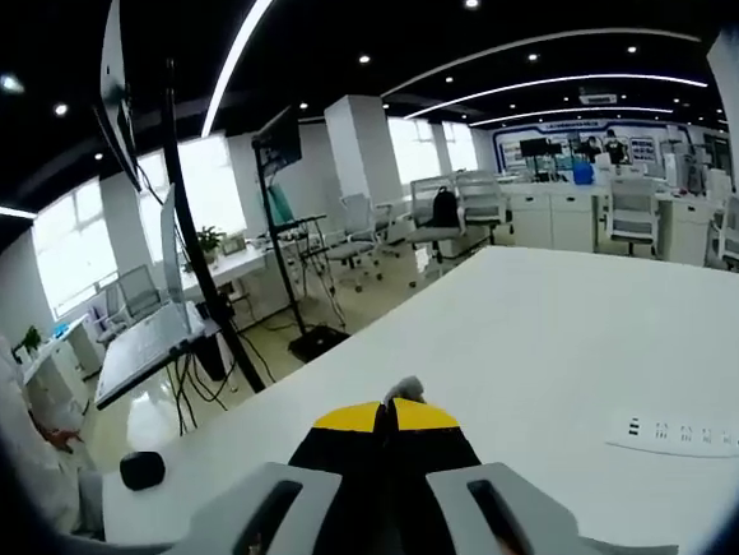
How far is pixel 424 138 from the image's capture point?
533.9 cm

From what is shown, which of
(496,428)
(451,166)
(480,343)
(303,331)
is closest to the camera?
(496,428)

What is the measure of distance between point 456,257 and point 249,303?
2303 millimetres

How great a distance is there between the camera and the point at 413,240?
2348 mm

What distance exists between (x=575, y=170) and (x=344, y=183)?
11.307ft

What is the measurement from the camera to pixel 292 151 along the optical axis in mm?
1368

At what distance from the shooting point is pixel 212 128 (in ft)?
11.030

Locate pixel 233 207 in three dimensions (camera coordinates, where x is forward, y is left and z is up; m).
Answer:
(3.870, 2.206, 1.135)

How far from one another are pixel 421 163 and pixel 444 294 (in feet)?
17.601

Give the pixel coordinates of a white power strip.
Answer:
(682, 433)

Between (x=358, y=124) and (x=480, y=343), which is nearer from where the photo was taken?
(x=480, y=343)

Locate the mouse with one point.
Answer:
[140, 468]

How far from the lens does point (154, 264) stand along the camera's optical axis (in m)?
3.149

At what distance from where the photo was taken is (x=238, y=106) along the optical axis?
3.100 metres

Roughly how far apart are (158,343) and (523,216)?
2.650 meters

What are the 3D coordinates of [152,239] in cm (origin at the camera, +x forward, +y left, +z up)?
(309.1, 333.2, 58.6)

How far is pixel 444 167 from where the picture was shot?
218.28 inches

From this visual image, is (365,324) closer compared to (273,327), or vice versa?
(365,324)

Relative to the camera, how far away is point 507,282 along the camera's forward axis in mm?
561

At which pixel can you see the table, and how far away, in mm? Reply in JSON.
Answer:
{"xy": [556, 352], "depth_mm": 311}
